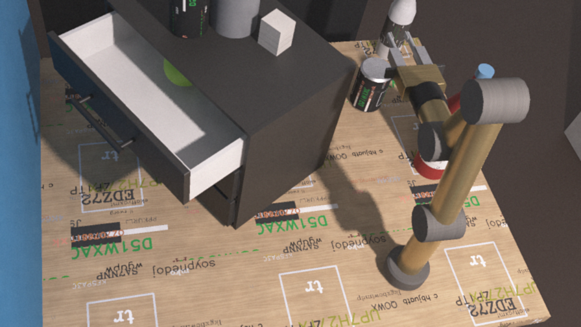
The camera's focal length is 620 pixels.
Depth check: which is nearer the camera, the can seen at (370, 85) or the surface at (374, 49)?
Of the can seen at (370, 85) and the surface at (374, 49), the lower depth value goes to the can seen at (370, 85).
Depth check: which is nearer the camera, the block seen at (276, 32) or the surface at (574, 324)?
Of the block seen at (276, 32) and the surface at (574, 324), the lower depth value goes to the block seen at (276, 32).
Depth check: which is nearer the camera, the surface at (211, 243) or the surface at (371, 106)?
Of the surface at (211, 243) and the surface at (371, 106), the lower depth value goes to the surface at (211, 243).
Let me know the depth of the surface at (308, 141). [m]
In camera coordinates, the surface at (308, 141) has a depth of 1.14 m.
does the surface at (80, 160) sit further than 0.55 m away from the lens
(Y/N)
Y
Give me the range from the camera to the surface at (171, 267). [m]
Measured from the camera, the surface at (171, 267) is 1.12 m away.
